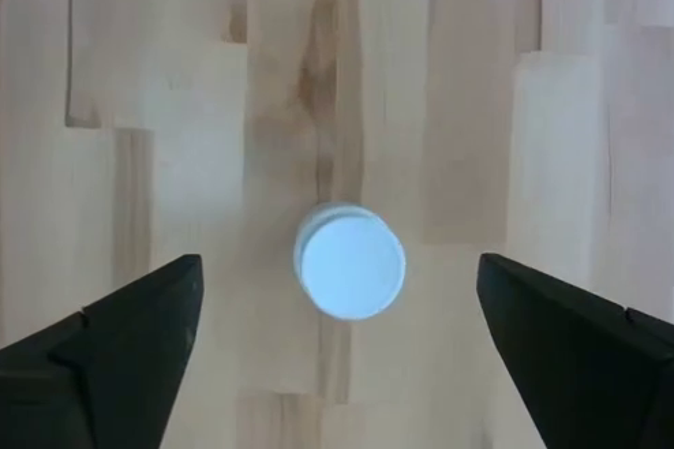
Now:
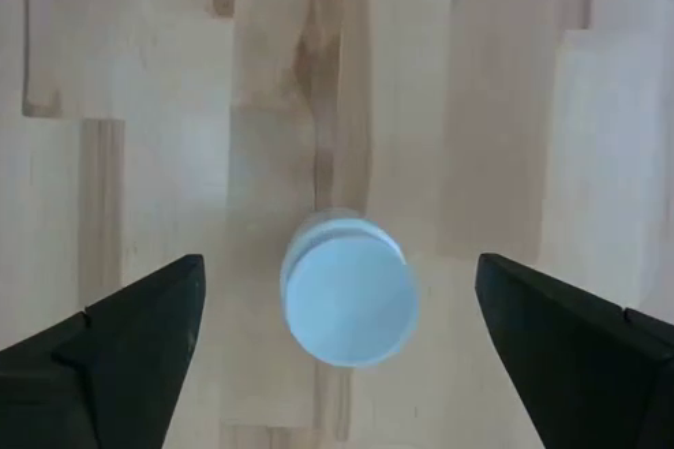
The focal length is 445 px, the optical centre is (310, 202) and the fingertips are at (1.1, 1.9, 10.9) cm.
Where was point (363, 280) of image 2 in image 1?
[364, 250]
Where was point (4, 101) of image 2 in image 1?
[49, 114]
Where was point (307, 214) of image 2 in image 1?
[311, 207]
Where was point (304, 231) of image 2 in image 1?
[311, 219]
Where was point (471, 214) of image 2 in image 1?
[450, 207]
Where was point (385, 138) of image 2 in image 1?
[376, 143]
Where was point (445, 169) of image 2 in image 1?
[427, 169]
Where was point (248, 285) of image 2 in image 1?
[261, 270]
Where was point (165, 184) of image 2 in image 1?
[189, 186]
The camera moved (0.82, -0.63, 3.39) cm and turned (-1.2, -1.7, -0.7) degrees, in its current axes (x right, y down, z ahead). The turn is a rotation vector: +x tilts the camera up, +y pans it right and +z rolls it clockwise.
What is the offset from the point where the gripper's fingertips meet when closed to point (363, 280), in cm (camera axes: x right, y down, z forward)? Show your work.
In image 1: (364, 250)
Lens distortion: small
With the camera's turn undone = (364, 250) rotated by (1.2, 1.7, 0.7) degrees = (377, 242)
Parallax in y = 242 - 280 = -38 px
Pixels from centre = 242 - 202 = 40 px
Depth = (focal length * move down - pixels from centre * move ahead) / parallax = (445 * (-0.63) - 40 * 3.39) / (-38) = (-280.35 - 135.6) / (-38) = -415.95 / (-38) = 10.9 cm
Right of the camera = (x - centre x) * depth / focal length = (363 - 310) * 10.9 / 445 = 1.3 cm
Down from the camera = (y - centre y) * depth / focal length = (280 - 202) * 10.9 / 445 = 1.9 cm
From the fingertips = (right, down, depth) - fingertips = (1.3, 1.9, 10.9) - (1.1, 1.9, 10.9) = (0.2, 0.0, 0.0) cm
If I closed now, would that point be between the fingertips? yes
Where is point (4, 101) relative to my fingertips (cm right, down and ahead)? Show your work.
In image 1: (49, 114)
Lens distortion: small
With the camera's turn undone = (49, 114) rotated by (1.2, 1.7, 0.7) degrees = (66, 103)
Parallax in x = 66 - 4 = 62 px
Pixels from centre = 66 - 310 = -244 px
Depth = (focal length * move right - pixels from centre * move ahead) / parallax = (445 * 0.82 - (-244) * 3.39) / 62 = (364.9 - (-827.16)) / 62 = 1192.06 / 62 = 19.2 cm
Right of the camera ~ -13.4 cm
Down from the camera ~ -4.4 cm
From the fingertips = (right, down, depth) - fingertips = (-13.4, -4.4, 19.2) - (1.1, 1.9, 10.9) = (-14.5, -6.3, 8.3) cm
If I closed now, would that point be between the fingertips? no
